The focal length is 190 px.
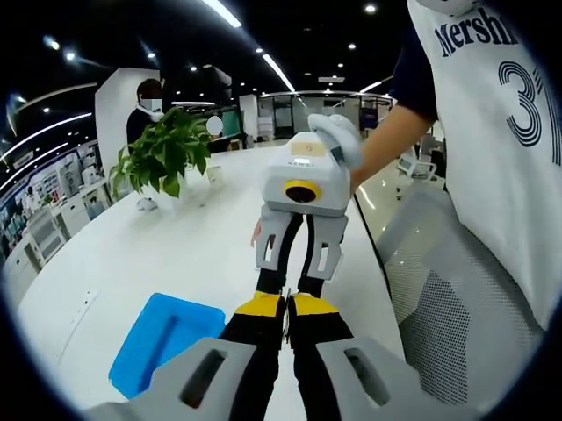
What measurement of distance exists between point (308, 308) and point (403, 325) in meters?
0.27

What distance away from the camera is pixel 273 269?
0.533 ft

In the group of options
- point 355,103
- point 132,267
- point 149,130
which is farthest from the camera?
point 355,103

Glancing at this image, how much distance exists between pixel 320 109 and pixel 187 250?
6423 mm

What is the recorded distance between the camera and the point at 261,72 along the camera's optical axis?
3.96 m

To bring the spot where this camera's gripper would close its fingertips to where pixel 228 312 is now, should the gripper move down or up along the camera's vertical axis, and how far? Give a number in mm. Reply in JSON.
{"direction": "down", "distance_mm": 90}

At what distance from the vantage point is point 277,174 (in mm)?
130

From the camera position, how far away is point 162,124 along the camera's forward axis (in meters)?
0.47

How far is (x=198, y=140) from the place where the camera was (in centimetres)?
50.0

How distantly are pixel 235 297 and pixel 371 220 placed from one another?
1903 mm

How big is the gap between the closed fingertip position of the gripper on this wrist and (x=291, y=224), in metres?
0.08

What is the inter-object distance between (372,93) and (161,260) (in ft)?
22.84

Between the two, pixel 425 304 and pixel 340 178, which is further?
pixel 425 304

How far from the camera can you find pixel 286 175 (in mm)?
128

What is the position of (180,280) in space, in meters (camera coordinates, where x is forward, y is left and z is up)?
(0.293, 0.196, -0.128)

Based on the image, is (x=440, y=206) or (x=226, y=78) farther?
(x=226, y=78)

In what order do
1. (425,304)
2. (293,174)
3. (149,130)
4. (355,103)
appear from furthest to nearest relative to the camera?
1. (355,103)
2. (149,130)
3. (425,304)
4. (293,174)

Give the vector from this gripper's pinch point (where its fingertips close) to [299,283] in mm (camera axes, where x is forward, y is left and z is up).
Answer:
(41, -10, -5)

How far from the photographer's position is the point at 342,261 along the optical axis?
0.32 metres

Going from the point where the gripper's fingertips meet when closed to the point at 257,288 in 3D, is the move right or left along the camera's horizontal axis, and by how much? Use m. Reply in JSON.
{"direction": "left", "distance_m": 0.028}

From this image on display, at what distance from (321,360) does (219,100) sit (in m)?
2.14

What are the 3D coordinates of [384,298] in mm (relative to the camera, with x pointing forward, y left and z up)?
(232, -153, -132)

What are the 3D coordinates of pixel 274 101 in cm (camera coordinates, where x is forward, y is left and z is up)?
(556.9, 34.8, 383.4)

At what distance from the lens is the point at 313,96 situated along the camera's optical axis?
5357 millimetres

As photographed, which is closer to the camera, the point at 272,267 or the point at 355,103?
the point at 272,267

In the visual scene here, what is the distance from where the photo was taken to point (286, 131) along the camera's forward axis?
6.00 metres

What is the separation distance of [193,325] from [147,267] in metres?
0.21
